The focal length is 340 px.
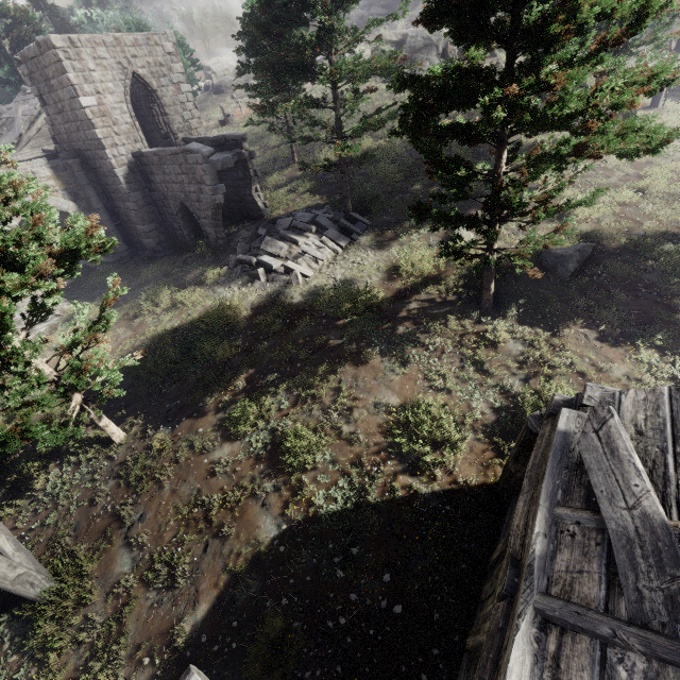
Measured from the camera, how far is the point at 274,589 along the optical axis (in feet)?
21.7

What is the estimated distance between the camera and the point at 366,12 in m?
57.3

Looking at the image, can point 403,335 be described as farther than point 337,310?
No

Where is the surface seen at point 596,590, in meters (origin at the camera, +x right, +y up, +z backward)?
(2.10, -2.05, -2.79)

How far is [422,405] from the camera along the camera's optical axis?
26.7 feet

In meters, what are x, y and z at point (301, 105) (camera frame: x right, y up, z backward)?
(-1.48, 8.94, -12.98)

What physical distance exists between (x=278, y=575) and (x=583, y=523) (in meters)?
5.79

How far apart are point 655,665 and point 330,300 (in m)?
11.4

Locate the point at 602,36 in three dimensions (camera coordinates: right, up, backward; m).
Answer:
(4.77, 5.50, -6.16)

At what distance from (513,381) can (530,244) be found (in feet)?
12.0

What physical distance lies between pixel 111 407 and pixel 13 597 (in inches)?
213

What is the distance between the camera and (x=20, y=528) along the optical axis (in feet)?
31.3

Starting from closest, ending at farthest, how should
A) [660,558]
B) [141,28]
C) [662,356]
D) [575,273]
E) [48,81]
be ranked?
[660,558]
[662,356]
[575,273]
[48,81]
[141,28]

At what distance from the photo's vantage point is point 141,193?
1827cm

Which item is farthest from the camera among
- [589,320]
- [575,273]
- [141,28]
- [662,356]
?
[141,28]

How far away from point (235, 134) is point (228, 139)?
680 millimetres

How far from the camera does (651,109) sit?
20156mm

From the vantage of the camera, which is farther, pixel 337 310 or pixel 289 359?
pixel 337 310

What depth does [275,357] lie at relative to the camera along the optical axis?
11.2m

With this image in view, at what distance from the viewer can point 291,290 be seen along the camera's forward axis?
13.7m

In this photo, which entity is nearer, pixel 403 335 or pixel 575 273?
pixel 403 335

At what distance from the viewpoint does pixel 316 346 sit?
11.2 metres

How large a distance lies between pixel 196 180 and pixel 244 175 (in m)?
3.29
